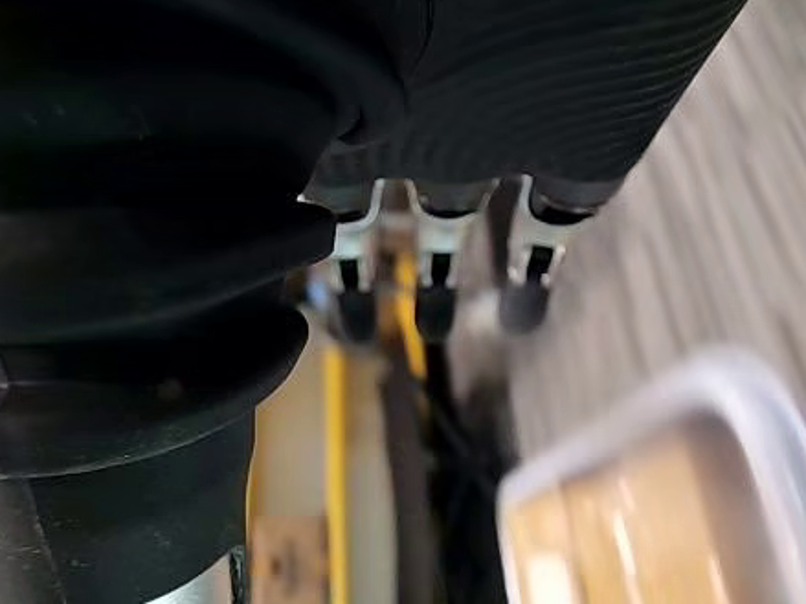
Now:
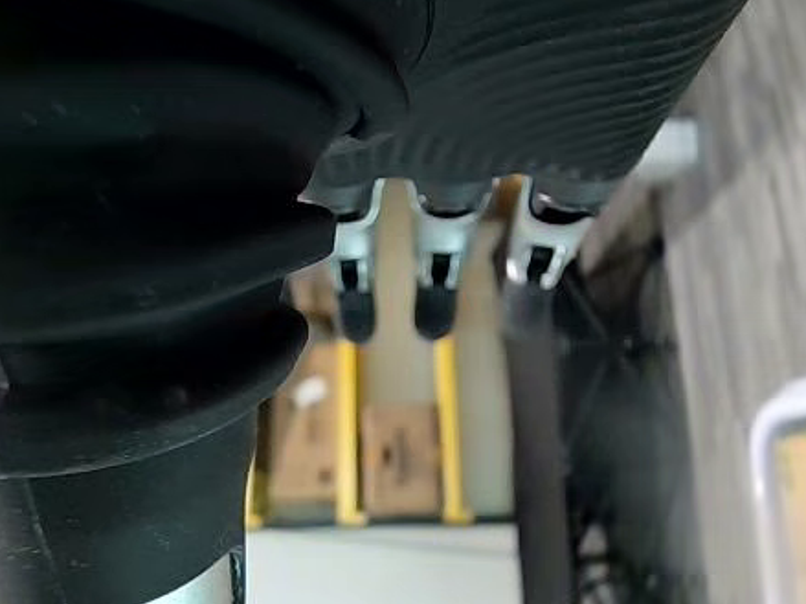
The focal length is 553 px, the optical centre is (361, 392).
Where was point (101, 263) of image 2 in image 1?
on the gripper
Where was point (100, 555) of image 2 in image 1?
on the gripper
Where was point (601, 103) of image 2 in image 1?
on the gripper
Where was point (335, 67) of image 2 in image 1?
on the gripper
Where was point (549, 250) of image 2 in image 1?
on the gripper
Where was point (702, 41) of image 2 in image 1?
on the gripper
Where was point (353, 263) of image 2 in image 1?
on the gripper
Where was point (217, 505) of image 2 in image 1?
on the gripper
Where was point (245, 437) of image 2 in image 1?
on the gripper
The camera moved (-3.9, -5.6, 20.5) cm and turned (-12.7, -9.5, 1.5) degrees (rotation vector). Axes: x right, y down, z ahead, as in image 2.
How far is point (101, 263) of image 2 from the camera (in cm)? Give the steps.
Match in image 1: it moves with the camera, so can't triangulate
Depth: about 4.8 cm
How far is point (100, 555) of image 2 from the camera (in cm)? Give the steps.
Match in image 1: it moves with the camera, so can't triangulate
Depth: about 7.0 cm
